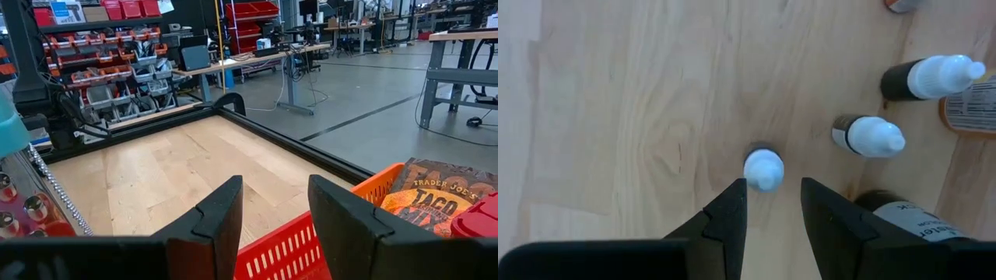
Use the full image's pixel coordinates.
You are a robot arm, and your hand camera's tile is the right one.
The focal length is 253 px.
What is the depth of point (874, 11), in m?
0.128
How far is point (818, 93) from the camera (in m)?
0.135
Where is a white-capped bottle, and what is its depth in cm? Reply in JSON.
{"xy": [763, 168], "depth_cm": 10.8}
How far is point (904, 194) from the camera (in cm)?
14.4
